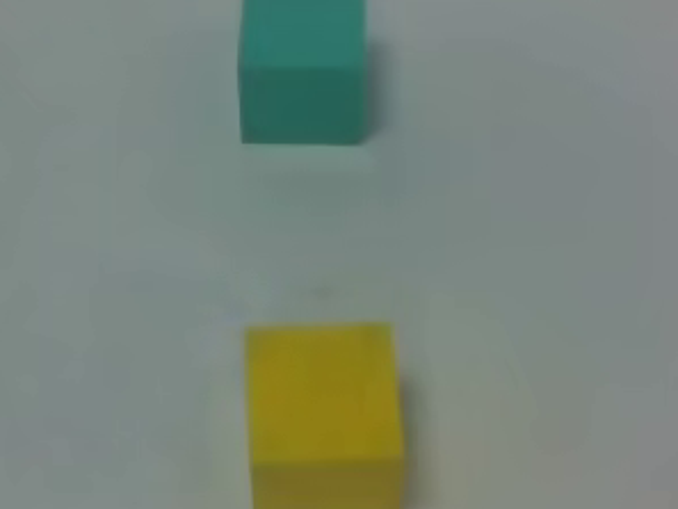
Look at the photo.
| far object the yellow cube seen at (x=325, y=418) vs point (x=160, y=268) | point (x=160, y=268) |
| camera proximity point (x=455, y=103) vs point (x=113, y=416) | point (x=113, y=416) |
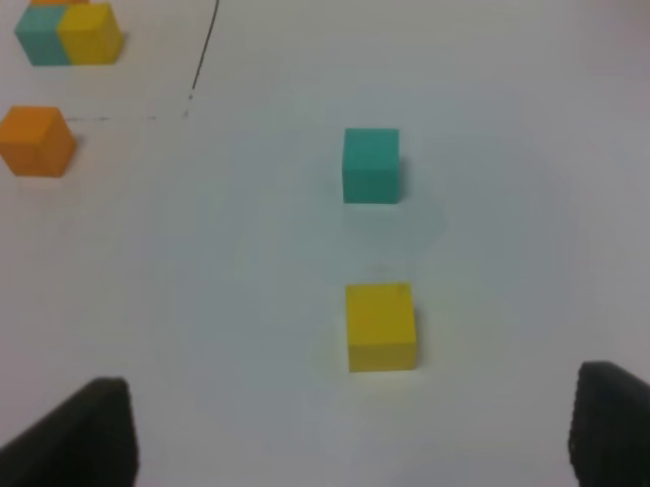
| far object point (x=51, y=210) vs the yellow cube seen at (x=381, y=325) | point (x=51, y=210) |
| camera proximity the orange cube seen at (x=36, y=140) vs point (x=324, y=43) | the orange cube seen at (x=36, y=140) |
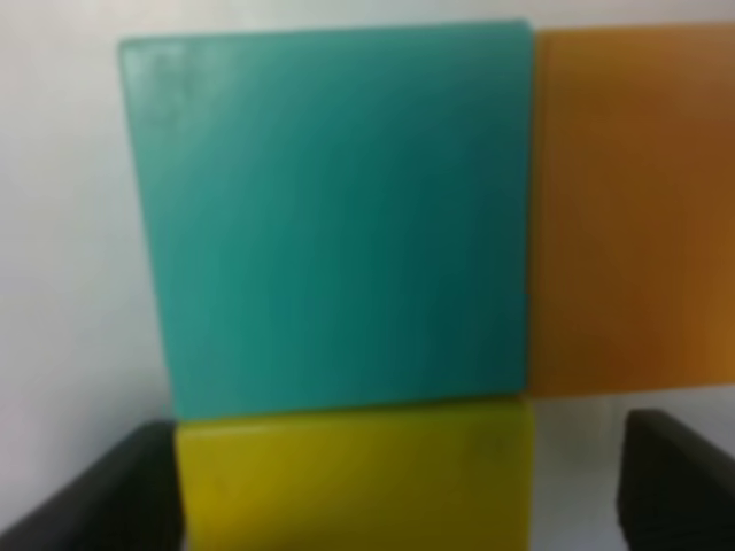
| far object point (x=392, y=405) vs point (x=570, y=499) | point (x=570, y=499) |
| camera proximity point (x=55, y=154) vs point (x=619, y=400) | point (x=55, y=154) |
